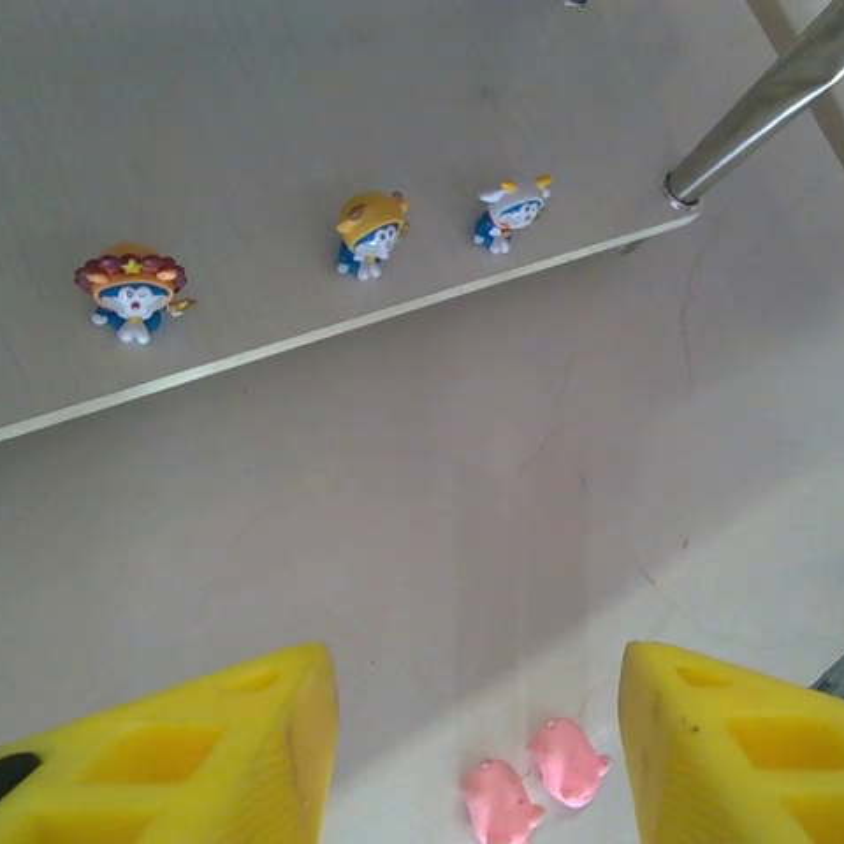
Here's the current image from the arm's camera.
Turn the image a quarter turn counterclockwise. Which of the orange-topped figurine or the pink pig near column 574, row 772 would then be further right? the pink pig
For a viewer looking at a mirror reflection of this photo, which item sits on the right-hand side, the orange-topped figurine or the pink pig? the orange-topped figurine
Which way, rightward or leftward in the camera's view, must the orange-topped figurine be slid to knock into the pink pig? rightward
